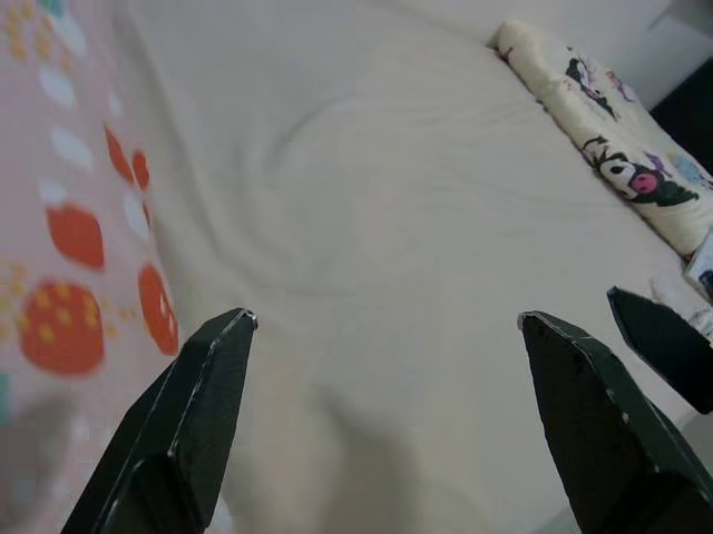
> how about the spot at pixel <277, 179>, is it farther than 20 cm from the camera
Yes
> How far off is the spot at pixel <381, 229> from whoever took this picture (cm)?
45.1 cm
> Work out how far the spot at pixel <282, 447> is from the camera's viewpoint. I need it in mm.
288 mm
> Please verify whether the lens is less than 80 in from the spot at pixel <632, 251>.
Yes
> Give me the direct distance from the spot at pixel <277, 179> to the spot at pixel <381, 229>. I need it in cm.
11.2 cm
